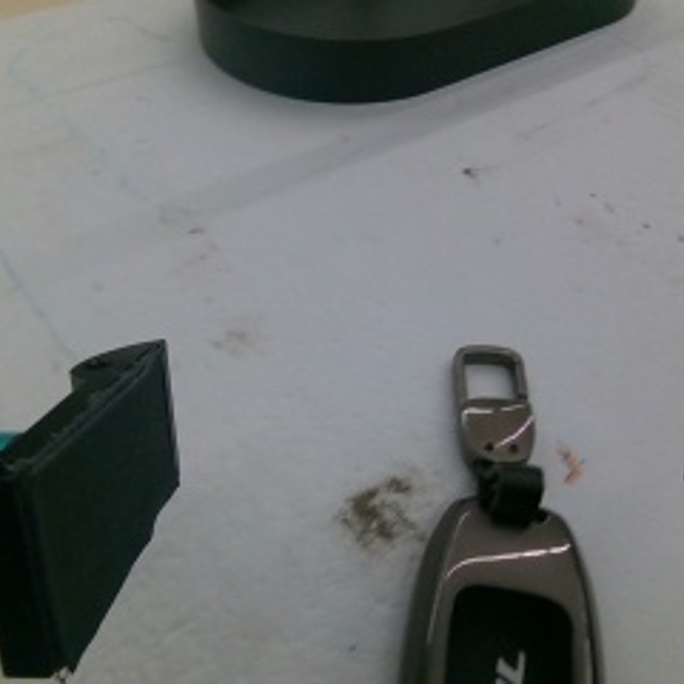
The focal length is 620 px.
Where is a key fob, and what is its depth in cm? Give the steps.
Location: (503, 625)
Endpoints: (414, 591), (588, 591)
Size in pixels = 588 − 414 = 174 px
True size ≈ 3.8 cm
Depth = focal length × true size ÷ size in pixels = 620 × 3.8 ÷ 174 = 13.5 cm
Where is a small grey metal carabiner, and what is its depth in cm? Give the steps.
Location: (494, 417)
Endpoints: (457, 408), (525, 401)
Size in pixels = √((525 − 457)² + (408 − 401)²) = 68 px
True size ≈ 2.0 cm
Depth = focal length × true size ÷ size in pixels = 620 × 2.0 ÷ 68 = 18.2 cm
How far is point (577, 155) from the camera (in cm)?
27.7
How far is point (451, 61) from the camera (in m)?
0.299
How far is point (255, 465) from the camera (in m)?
0.171
